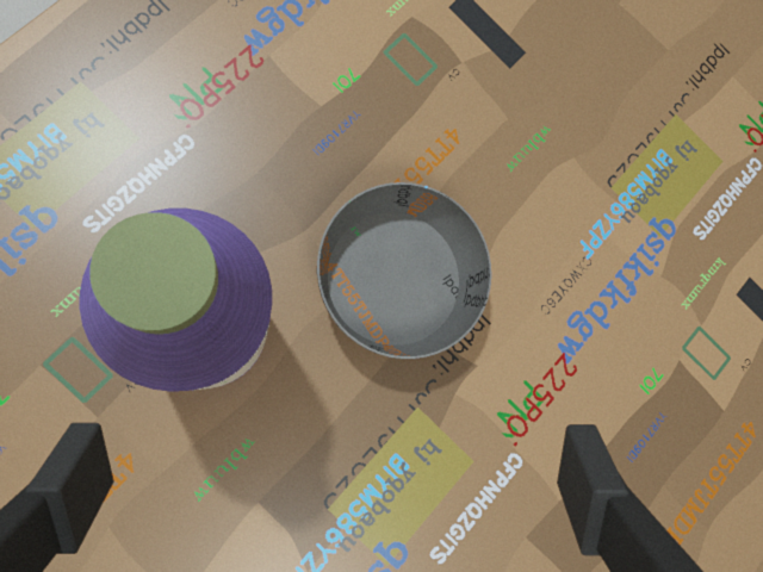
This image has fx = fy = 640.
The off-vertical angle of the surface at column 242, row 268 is 27 deg.
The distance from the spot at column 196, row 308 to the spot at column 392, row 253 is 19.1 centimetres.
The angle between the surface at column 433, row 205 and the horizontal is 77 deg.
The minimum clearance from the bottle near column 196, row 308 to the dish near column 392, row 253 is 2.6 centimetres.
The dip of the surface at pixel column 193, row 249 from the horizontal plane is 0 deg.
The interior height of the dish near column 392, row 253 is 2.9 centimetres.
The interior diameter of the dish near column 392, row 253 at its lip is 8.6 centimetres.
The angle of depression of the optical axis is 76 deg.
